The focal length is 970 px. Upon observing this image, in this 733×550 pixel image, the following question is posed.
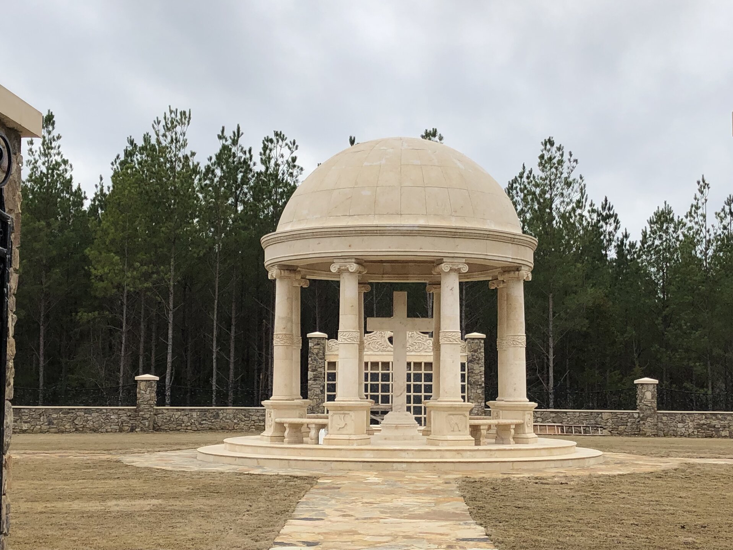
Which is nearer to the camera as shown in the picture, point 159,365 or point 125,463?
point 125,463

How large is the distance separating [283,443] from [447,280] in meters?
5.17

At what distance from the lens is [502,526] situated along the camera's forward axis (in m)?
10.7

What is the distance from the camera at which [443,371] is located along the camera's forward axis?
20058mm

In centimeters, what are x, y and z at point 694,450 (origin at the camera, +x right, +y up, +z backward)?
(860, -461, -2522)

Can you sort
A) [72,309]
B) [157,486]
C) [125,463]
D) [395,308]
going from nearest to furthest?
[157,486] < [125,463] < [395,308] < [72,309]

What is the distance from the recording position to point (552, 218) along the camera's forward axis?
45.9m

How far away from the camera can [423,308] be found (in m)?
47.9

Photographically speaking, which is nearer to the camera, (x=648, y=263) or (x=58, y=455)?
(x=58, y=455)

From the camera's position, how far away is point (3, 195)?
5.59m

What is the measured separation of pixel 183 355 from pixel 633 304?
75.0ft

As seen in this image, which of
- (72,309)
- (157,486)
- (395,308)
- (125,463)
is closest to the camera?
(157,486)

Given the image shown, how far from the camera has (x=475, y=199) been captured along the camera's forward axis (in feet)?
68.2

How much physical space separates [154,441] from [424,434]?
8137 mm

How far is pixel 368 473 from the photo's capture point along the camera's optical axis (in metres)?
17.6

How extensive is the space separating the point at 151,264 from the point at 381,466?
2697 cm

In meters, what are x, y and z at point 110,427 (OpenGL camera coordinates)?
(-8.76, -5.24, -33.42)

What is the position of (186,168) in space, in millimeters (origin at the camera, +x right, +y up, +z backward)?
(-8016, 4724, -43536)

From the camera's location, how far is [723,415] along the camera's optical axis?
3328cm

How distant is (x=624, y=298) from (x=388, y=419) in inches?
1189

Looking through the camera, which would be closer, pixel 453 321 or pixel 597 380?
pixel 453 321

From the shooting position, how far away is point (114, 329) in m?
46.5

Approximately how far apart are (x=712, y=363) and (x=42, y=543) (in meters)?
43.2
